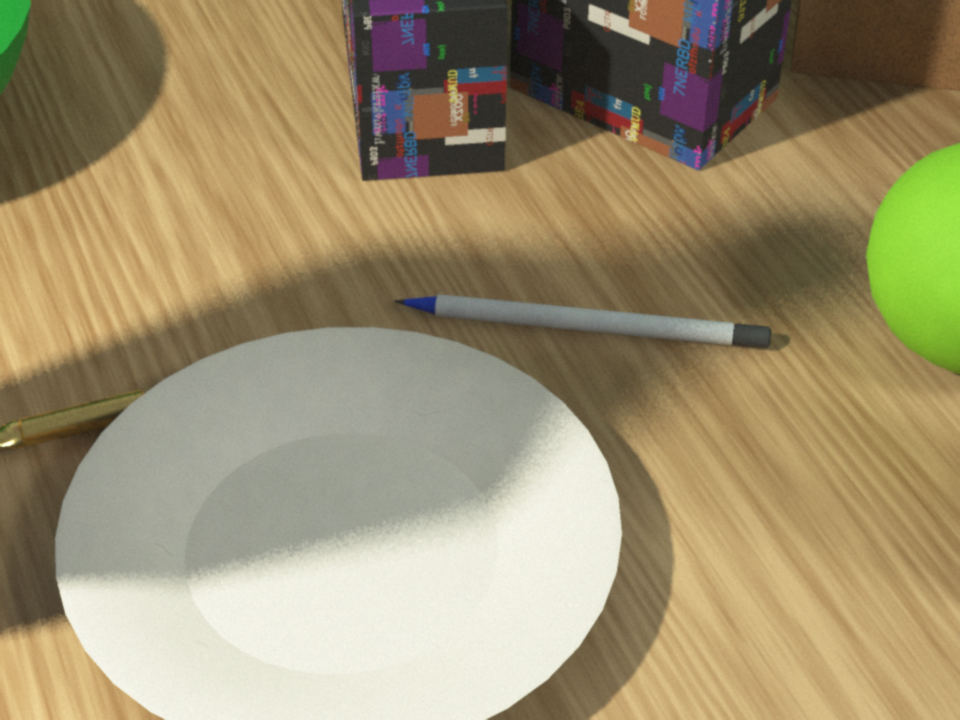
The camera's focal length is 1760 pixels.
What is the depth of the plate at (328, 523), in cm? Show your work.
True span ~ 17.5 cm
Endpoints: (58, 523), (620, 523)
Span in pixels = 620 - 58 = 562 px
Depth = focal length * true span / span in pixels = 1760 * 17.5 / 562 = 54.8 cm
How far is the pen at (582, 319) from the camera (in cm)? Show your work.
True span ~ 13.7 cm
Endpoints: (394, 301), (770, 337)
Span in pixels = sqrt((770 - 394)**2 + (337 - 301)**2) = 378 px
Depth = focal length * true span / span in pixels = 1760 * 13.7 / 378 = 63.8 cm
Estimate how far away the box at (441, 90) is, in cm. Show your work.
True span ~ 5.9 cm
Endpoints: (351, 90), (505, 90)
Span in pixels = 505 - 351 = 154 px
Depth = focal length * true span / span in pixels = 1760 * 5.9 / 154 = 67.4 cm
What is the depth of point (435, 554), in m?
0.56
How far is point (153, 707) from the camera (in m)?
0.50
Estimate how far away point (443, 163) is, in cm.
69.9
